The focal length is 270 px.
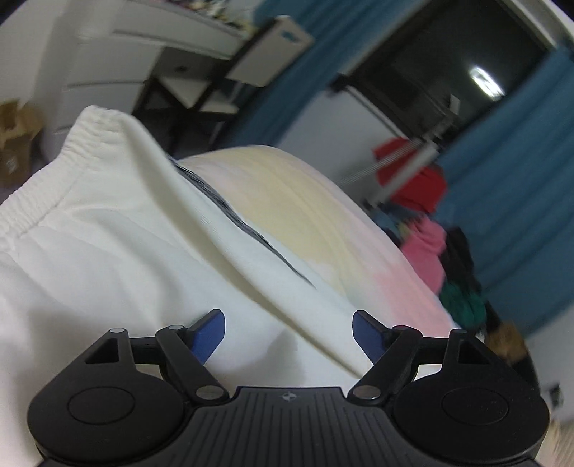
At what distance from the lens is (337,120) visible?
1518mm

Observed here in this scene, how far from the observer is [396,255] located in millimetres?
538

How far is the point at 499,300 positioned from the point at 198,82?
242.2 centimetres

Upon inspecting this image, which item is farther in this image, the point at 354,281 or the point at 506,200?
the point at 506,200

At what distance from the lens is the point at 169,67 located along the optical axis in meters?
1.108

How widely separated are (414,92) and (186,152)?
147.6 cm

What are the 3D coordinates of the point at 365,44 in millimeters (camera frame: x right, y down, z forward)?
(439, -1197, 1176)

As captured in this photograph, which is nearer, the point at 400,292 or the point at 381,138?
the point at 400,292

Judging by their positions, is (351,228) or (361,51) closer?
(351,228)

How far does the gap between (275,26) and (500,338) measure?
2146 millimetres

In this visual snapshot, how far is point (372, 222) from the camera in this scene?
1.746 ft

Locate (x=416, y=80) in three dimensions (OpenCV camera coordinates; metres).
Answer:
(0.801, -1.075, 1.305)

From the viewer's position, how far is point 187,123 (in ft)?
3.356

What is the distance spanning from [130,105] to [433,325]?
49.43 inches

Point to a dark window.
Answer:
[448,65]

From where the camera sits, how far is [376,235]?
0.516 m

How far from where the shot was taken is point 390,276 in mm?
475

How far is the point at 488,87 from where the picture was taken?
43.11 inches

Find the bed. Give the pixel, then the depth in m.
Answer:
[376,259], 0.471 m

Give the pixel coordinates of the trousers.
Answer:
(108, 252)
